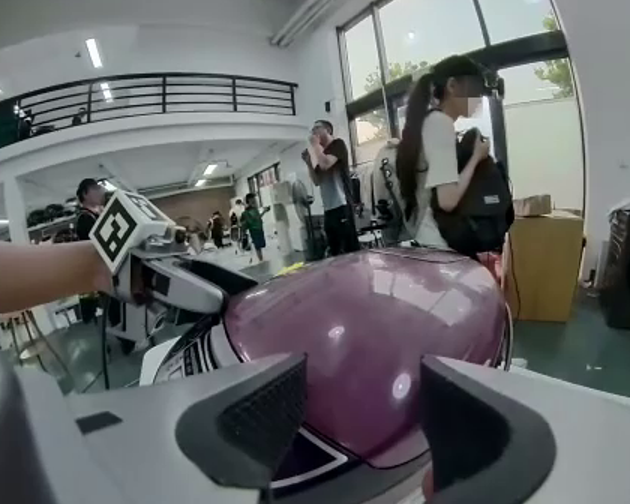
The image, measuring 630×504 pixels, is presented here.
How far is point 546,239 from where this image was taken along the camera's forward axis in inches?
41.10

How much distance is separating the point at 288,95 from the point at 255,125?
1.195 meters

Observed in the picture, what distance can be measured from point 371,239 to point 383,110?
2.229m

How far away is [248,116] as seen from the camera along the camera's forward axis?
3.936 meters

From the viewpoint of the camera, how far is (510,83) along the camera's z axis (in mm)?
1659

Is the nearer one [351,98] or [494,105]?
[494,105]

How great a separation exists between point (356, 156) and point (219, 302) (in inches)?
174.38

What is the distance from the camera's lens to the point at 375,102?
10.978 feet

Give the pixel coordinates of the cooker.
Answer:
[377,338]

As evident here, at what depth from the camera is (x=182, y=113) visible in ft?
10.870

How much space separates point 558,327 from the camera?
1.055 metres

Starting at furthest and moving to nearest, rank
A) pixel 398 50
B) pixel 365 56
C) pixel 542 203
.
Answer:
pixel 365 56 > pixel 398 50 > pixel 542 203

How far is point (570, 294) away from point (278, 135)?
16.760 ft

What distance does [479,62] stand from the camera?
1.835m

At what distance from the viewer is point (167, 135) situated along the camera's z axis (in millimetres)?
3340

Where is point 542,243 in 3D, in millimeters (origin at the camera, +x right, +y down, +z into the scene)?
(1526, -49, 1072)

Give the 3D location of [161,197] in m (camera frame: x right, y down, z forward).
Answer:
(-4.940, -1.674, 6.726)

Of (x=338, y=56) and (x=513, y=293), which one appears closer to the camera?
(x=513, y=293)
